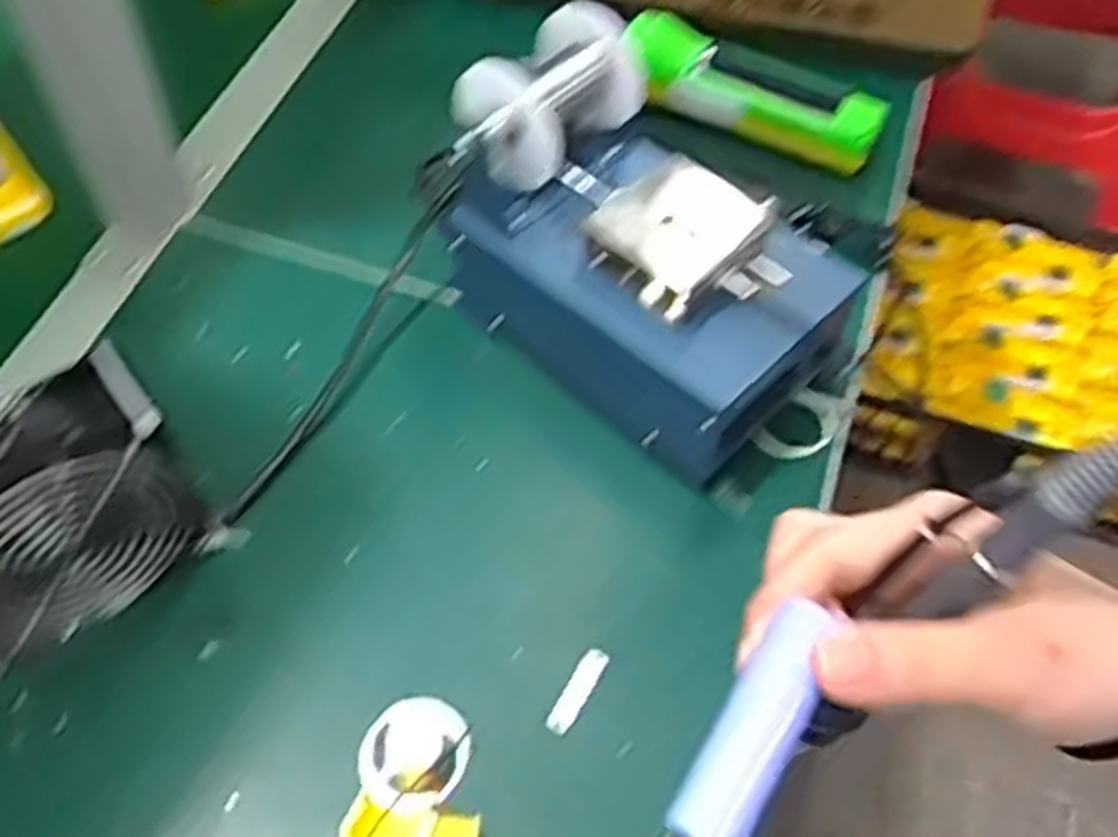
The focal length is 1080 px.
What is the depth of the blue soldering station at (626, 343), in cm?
55.9
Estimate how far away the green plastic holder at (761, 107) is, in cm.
67.4
